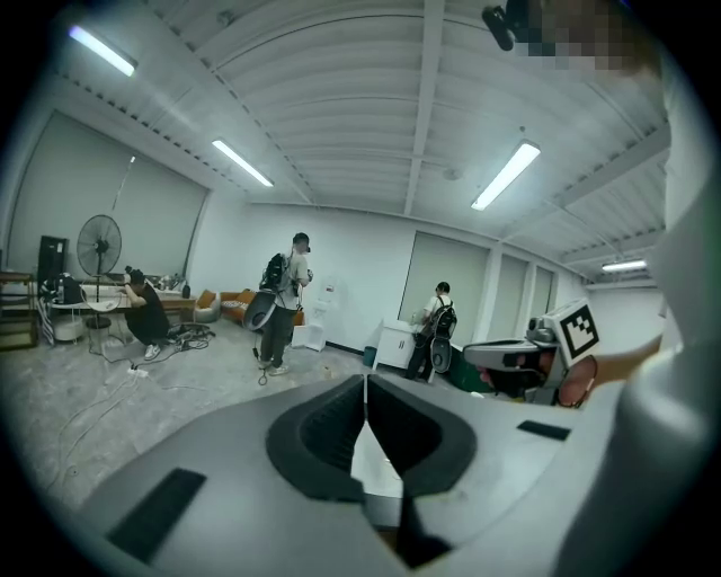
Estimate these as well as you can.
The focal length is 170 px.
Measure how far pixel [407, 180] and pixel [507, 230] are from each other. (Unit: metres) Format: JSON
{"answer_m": 2.03}
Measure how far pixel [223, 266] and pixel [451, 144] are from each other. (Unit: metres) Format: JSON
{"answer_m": 4.96}
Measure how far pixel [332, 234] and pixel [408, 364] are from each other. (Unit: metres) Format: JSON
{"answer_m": 2.76}
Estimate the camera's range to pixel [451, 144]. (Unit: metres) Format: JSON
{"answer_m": 1.34}
